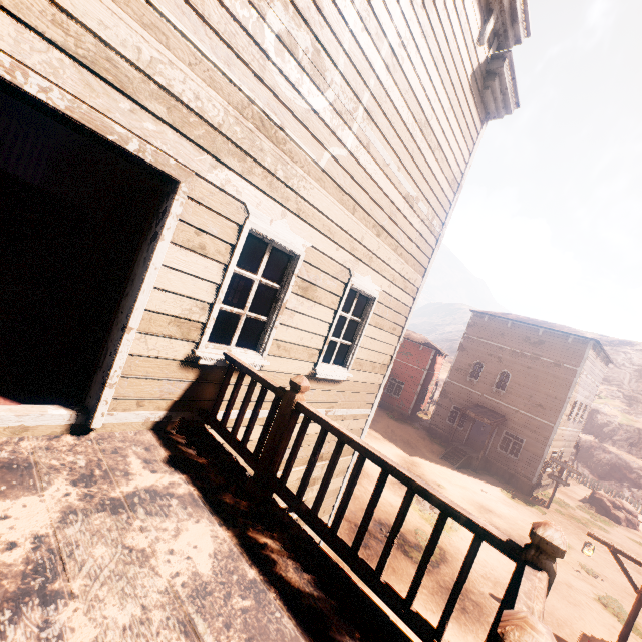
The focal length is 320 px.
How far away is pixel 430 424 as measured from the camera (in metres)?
26.8

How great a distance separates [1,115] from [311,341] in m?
12.6

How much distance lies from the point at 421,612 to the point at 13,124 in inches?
733

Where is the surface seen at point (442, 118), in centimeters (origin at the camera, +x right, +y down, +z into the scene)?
(206, -342, 544)

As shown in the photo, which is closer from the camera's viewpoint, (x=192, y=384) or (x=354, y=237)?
(x=192, y=384)

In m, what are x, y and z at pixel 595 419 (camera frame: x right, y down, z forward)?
(32.91, 11.85, 38.50)

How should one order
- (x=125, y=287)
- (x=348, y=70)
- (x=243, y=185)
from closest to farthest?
1. (x=125, y=287)
2. (x=243, y=185)
3. (x=348, y=70)

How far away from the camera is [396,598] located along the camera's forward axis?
2018 millimetres

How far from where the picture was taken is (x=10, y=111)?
977 centimetres

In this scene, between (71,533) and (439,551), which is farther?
(439,551)

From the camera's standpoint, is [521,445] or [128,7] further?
[521,445]

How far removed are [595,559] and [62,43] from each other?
24776 mm

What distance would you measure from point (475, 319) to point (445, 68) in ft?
79.4

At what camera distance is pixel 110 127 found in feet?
7.29

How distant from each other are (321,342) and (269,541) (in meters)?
2.81

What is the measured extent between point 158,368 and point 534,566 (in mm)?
3130

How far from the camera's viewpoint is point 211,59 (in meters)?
2.64

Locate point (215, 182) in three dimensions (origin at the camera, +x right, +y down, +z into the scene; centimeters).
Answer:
(-98, -128, 296)

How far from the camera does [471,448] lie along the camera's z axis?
24031 millimetres

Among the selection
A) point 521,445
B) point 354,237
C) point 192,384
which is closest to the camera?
point 192,384

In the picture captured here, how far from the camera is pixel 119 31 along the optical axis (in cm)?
219

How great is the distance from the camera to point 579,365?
20.9 metres

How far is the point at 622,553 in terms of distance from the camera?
388 inches
